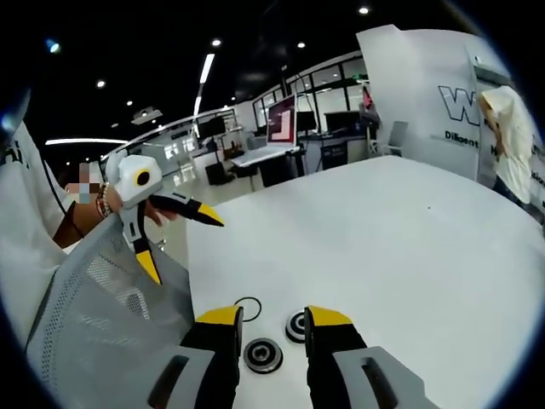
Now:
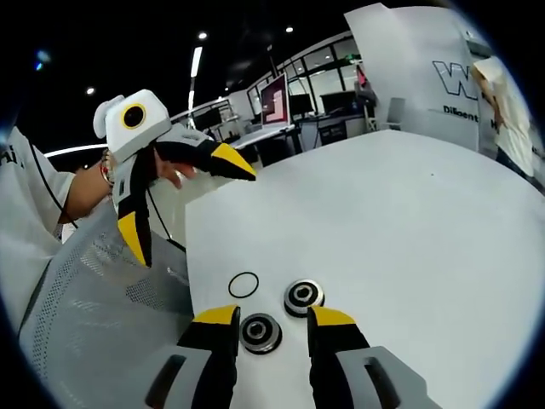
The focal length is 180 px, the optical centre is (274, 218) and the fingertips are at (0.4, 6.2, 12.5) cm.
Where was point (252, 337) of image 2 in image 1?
[256, 359]
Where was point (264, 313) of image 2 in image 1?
[267, 338]
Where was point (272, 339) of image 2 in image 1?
[275, 362]
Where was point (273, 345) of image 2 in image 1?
[274, 366]
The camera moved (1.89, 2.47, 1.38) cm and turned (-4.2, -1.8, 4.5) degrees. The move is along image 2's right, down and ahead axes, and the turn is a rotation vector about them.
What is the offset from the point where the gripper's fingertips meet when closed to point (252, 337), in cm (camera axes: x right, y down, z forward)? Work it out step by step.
Same point in image 1: (256, 359)
Lens distortion: too large to triangulate
Depth ~ 14.4 cm
Right of the camera ~ -2.1 cm
Down from the camera ~ 11.4 cm
From the fingertips = (right, down, depth) - fingertips = (-2.1, 11.4, 14.4) - (0.4, 6.2, 12.5) = (-2.5, 5.2, 1.9) cm
Would the fingertips close on that exact spot? no
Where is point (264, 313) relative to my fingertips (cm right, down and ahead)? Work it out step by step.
Same point in image 1: (267, 338)
Lens distortion: too large to triangulate
Depth ~ 16.7 cm
Right of the camera ~ -1.0 cm
Down from the camera ~ 9.8 cm
From the fingertips = (right, down, depth) - fingertips = (-1.0, 9.8, 16.7) - (0.4, 6.2, 12.5) = (-1.4, 3.6, 4.2) cm
Would the fingertips close on that exact spot? no
